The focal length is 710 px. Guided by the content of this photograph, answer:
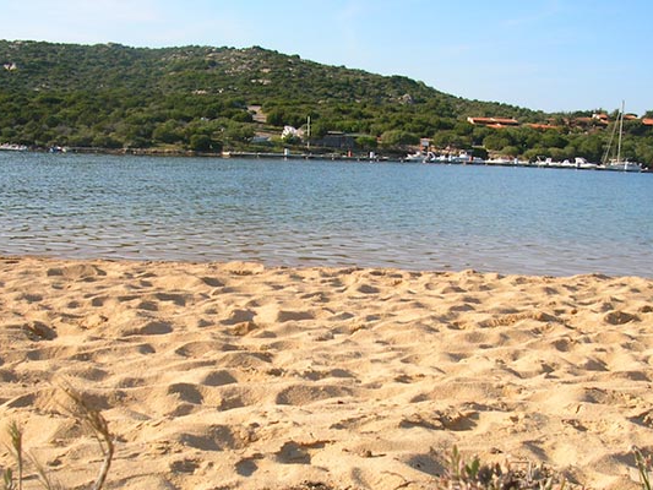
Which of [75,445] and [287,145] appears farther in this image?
[287,145]

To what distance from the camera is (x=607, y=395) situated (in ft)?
12.1

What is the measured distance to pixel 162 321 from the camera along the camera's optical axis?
199 inches

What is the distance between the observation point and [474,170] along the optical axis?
2498 inches

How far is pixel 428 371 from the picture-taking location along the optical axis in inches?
159

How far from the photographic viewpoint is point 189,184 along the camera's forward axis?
26.5 meters

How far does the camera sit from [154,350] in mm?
4393

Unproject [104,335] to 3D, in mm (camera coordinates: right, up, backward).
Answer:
(-1442, -586, -4692)

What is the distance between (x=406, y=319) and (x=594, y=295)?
2.46 meters

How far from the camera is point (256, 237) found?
12169 mm

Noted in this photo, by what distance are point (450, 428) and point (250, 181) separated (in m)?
27.5

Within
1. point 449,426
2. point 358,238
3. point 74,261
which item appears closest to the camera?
point 449,426

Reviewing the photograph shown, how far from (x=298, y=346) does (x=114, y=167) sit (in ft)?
117

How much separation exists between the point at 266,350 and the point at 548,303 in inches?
118

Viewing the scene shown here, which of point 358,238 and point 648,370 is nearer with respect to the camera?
point 648,370

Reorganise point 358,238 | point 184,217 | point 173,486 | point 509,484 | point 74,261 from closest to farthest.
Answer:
point 509,484
point 173,486
point 74,261
point 358,238
point 184,217

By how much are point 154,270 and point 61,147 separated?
5784cm

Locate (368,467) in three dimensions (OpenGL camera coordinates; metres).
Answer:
(0.16, -0.84, -2.67)

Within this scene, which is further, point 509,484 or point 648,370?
point 648,370

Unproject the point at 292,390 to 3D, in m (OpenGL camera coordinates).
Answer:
(-0.17, -0.74, -3.63)

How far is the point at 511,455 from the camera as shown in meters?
2.83

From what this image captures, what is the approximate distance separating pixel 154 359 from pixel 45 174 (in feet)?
90.2

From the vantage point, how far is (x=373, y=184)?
1316 inches
